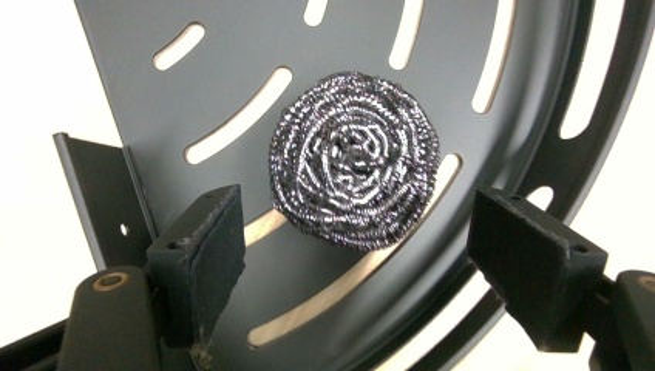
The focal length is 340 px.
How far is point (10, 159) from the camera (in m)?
0.137
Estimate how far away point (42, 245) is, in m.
0.138
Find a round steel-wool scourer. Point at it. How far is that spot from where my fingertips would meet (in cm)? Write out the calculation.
Where the fingertips would meet: at (356, 208), depth ~ 11.4 cm
Round steel-wool scourer: at (352, 159), depth ~ 10.1 cm
Ahead = object depth - fingertip depth = 10.1 - 11.4 = -1.3 cm
Right of the fingertips ~ -0.2 cm
Down from the fingertips ~ -1.5 cm
Total distance = sqrt(ahead**2 + right**2 + down**2) = sqrt((-1.3)**2 + (-0.2)**2 + (-1.5)**2) = 2.0 cm
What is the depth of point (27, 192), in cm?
13.7
